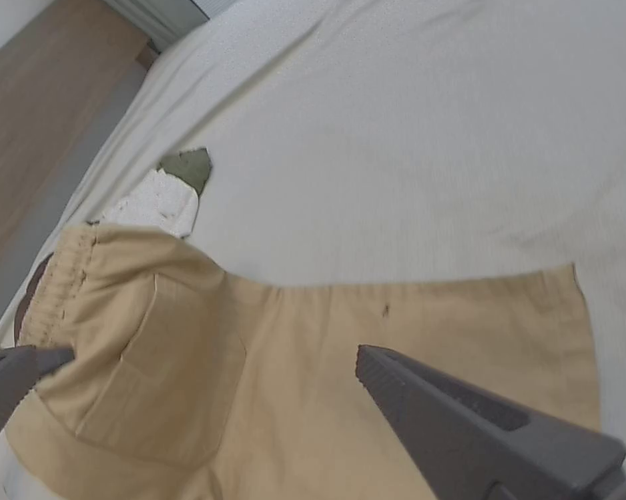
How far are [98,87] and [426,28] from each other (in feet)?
3.53

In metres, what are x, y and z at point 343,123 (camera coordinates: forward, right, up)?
(0.409, 0.042, 0.149)

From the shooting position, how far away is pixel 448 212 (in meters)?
0.29

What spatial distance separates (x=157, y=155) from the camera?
65.3 centimetres

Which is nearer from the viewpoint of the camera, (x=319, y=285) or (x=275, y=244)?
(x=319, y=285)

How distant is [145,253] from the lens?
8.79 inches

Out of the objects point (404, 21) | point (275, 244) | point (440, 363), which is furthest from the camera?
point (404, 21)

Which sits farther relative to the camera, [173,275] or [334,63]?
[334,63]

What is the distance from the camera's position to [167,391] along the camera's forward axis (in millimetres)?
229

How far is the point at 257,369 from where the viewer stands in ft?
1.03

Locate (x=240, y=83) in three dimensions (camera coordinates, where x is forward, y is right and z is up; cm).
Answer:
(59.6, -12.5, 31.2)

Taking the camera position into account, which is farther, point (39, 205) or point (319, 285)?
point (39, 205)

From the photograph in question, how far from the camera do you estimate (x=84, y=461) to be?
0.559 feet

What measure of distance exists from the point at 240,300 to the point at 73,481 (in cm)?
20.6

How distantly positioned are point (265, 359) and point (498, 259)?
0.676 feet

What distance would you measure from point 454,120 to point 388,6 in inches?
11.41

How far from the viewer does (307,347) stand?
0.30 meters

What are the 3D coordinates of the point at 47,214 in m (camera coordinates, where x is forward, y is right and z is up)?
(0.805, -0.762, 0.078)

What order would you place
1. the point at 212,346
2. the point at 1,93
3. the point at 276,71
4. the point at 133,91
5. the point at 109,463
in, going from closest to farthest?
1. the point at 109,463
2. the point at 212,346
3. the point at 276,71
4. the point at 1,93
5. the point at 133,91

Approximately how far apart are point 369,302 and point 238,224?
20.1 cm

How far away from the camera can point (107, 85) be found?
973 mm

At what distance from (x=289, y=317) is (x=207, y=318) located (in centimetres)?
8.2

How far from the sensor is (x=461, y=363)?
0.783 ft
